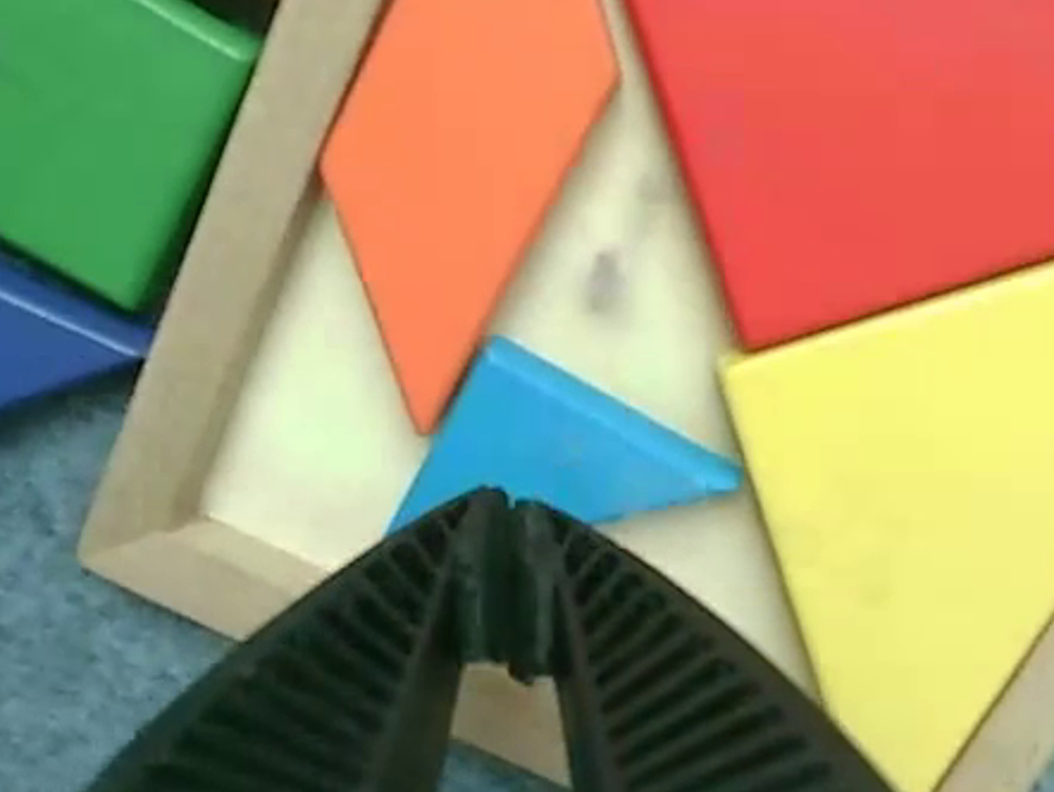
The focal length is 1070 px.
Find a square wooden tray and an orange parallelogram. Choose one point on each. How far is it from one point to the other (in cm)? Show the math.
Square wooden tray: pixel (301, 196), depth ≈ 11.9 cm
Orange parallelogram: pixel (470, 82), depth ≈ 11.4 cm
Offset in the image plane ≈ 2.2 cm
Depth offset = 11.9 − 11.4 = 0.5 cm
Distance = √(offset in the image plane² + depth offset²) = √(2.2² + 0.5²) = 2.3 cm
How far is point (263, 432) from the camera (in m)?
0.132
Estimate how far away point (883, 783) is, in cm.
8.3
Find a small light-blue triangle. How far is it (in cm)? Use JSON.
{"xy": [554, 440], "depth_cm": 12.3}
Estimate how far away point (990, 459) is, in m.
0.121
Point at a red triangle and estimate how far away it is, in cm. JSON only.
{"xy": [864, 56], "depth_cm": 11.1}
